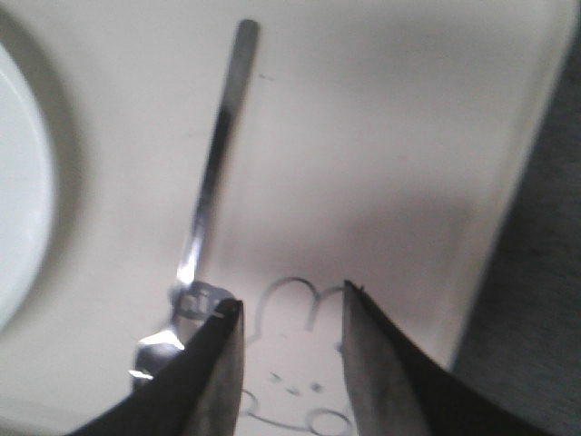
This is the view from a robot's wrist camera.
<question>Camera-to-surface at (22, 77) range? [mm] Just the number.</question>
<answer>189</answer>
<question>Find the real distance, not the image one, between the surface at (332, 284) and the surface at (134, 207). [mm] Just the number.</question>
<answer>95</answer>
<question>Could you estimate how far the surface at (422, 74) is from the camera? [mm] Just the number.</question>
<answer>193</answer>
